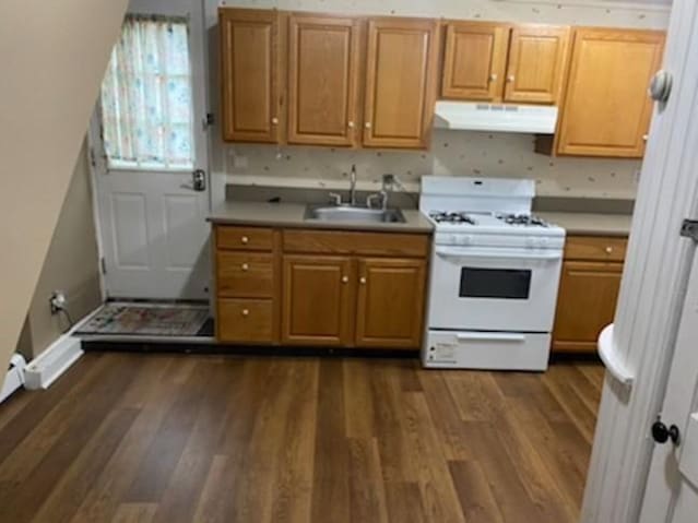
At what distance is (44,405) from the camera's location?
296 centimetres

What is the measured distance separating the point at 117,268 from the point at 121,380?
1254 mm

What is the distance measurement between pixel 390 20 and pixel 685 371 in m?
2.87

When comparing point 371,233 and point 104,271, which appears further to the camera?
point 104,271

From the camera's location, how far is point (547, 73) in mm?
3497

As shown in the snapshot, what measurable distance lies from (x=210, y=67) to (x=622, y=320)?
328 cm

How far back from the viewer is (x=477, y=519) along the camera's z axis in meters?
2.26

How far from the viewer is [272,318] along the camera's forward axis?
11.6 feet

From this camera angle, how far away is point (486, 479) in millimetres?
2516

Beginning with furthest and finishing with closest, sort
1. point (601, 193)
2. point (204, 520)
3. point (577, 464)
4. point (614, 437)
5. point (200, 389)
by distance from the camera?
1. point (601, 193)
2. point (200, 389)
3. point (577, 464)
4. point (204, 520)
5. point (614, 437)

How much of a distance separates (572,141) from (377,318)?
1.74 m

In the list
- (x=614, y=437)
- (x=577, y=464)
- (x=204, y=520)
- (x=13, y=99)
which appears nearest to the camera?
(x=13, y=99)

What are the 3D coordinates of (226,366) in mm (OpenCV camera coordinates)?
(-785, 672, 3507)

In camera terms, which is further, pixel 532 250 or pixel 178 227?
pixel 178 227

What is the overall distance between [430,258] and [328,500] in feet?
5.38

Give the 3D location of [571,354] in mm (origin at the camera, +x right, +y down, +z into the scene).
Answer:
(1540, 642, 3783)

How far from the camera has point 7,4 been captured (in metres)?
1.10

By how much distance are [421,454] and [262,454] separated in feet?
2.52

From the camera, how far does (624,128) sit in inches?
141

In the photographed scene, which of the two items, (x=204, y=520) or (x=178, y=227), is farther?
(x=178, y=227)

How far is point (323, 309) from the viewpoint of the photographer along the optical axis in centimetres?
354

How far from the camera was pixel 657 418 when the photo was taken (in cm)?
122

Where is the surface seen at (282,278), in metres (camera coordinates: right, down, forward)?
(-0.43, 0.11, 3.49)
